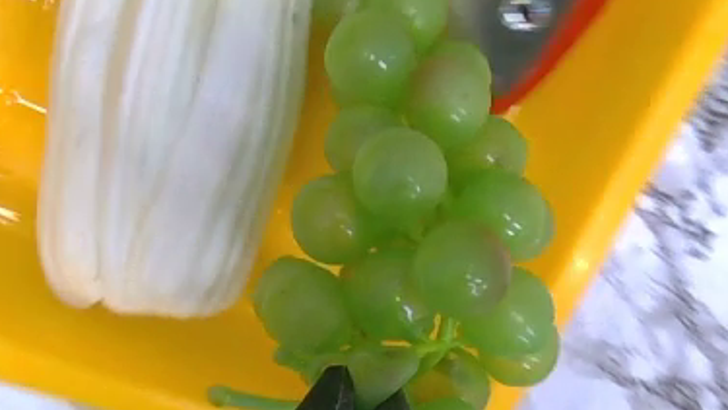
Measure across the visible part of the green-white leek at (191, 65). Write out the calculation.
True size ≈ 5.7 cm
Opposite edges: (55, 46), (303, 81)
Size in the image = √((303 − 55)² + (81 − 46)²) = 250 px
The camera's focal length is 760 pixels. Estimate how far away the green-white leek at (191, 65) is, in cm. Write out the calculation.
Depth = focal length × true size ÷ size in the image = 760 × 5.7 ÷ 250 = 17.3 cm
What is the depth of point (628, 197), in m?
0.193
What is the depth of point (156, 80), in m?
0.172
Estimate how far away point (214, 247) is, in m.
0.187
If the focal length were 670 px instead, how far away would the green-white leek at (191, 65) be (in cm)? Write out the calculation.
Depth = focal length × true size ÷ size in the image = 670 × 5.7 ÷ 250 = 15.3 cm
